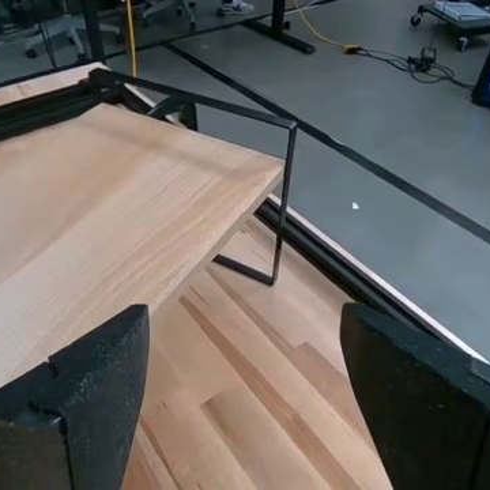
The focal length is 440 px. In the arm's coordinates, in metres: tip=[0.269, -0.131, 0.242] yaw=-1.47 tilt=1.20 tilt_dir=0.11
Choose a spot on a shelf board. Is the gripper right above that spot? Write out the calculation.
Shelf board: pixel (37, 218)
Where the gripper would land: (243, 487)
Gap right in the picture ≈ -0.135 m
Gap up in the picture ≈ 0.170 m
Picture right, in the arm's axes = (cos(yaw), sin(yaw)) = (cos(-1.47), sin(-1.47)) = (0.101, -0.995)
Picture up, in the arm's axes = (-sin(yaw), cos(yaw)) = (0.995, 0.101)
Move = gap right · picture right + gap up · picture up = -0.135 · (0.101, -0.995) + 0.170 · (0.995, 0.101) = (0.156, 0.151) m
Goal = tip + move = (0.269, -0.131) + (0.156, 0.151) = (0.425, 0.020) m
Length of the move = √(0.156² + 0.151²) = 0.217 m
Lined up (within 0.02 m)? 0.217 ≥ 0.02, so no
